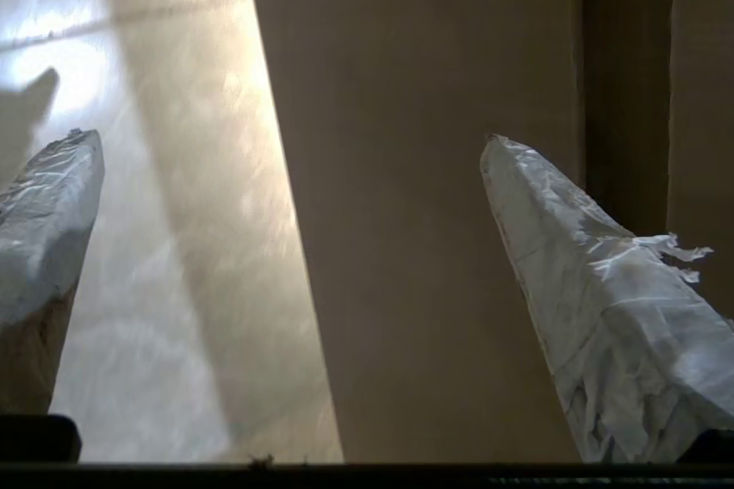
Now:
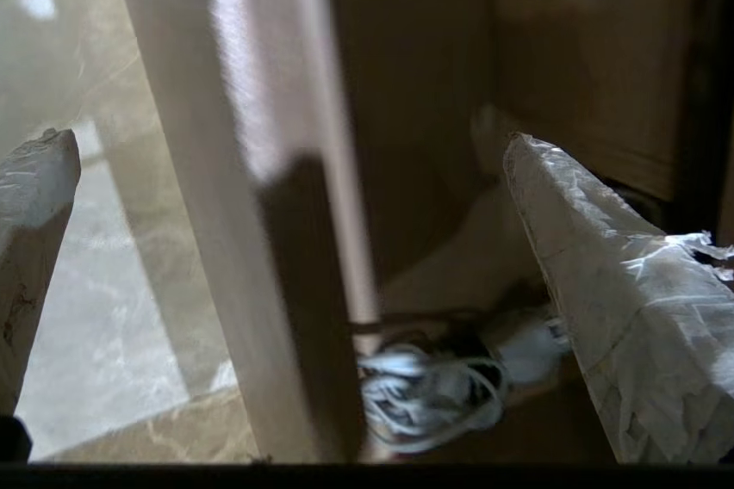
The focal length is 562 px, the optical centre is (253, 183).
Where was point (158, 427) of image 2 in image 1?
out of view
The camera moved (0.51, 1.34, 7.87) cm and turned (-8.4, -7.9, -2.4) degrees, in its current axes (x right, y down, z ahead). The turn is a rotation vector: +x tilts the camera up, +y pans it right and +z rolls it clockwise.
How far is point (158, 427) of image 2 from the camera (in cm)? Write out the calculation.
Match in image 1: out of view, so can't triangulate
Estimated depth: about 65.3 cm
